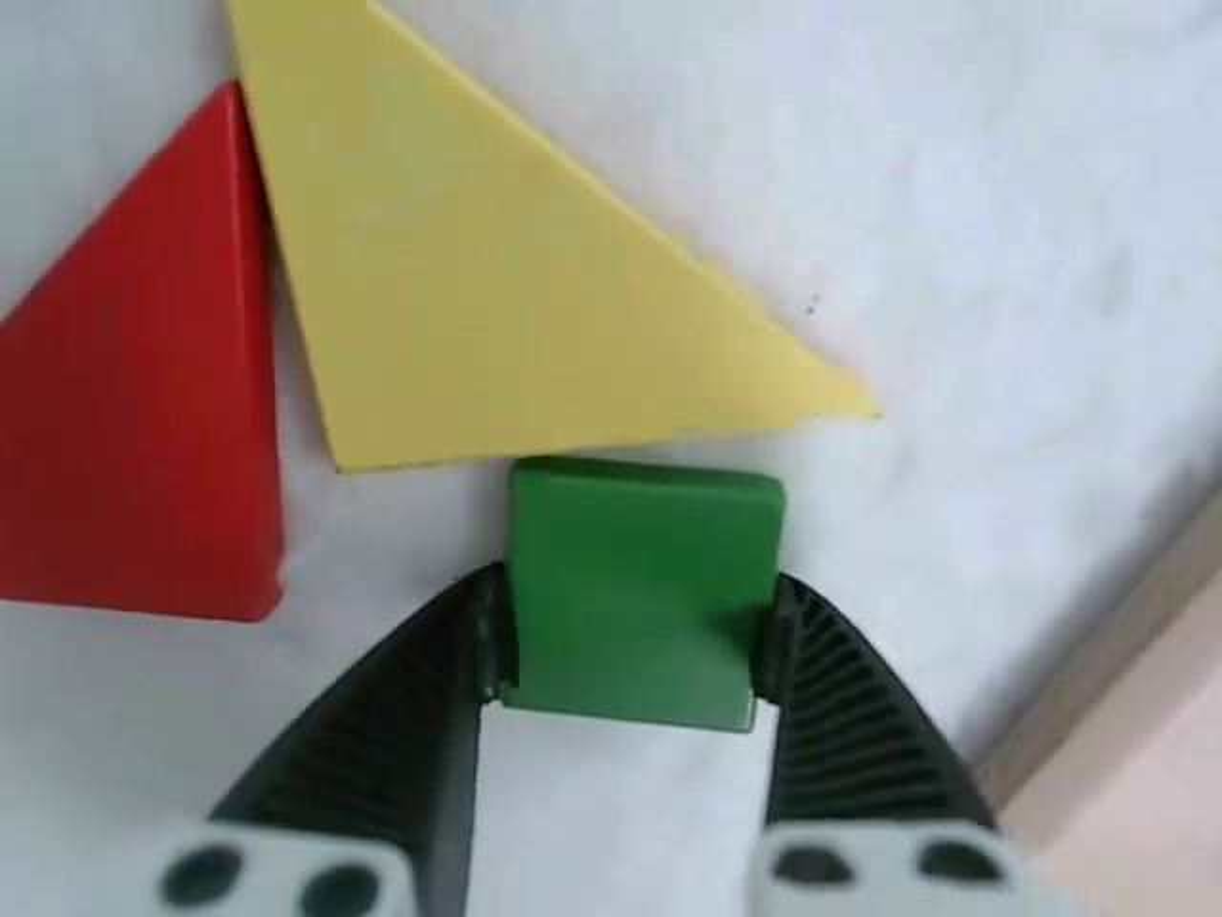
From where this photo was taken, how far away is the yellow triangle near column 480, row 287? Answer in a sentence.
Along the camera's viewing axis, the yellow triangle near column 480, row 287 is 10.5 cm out.
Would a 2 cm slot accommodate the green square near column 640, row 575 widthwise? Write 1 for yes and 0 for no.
0
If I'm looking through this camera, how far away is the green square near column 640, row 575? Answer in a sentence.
From where the picture was taken, the green square near column 640, row 575 is about 11.8 cm away.
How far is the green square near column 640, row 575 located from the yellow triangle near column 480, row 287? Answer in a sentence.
The 3D distance between the green square near column 640, row 575 and the yellow triangle near column 480, row 287 comes to 4.4 cm.
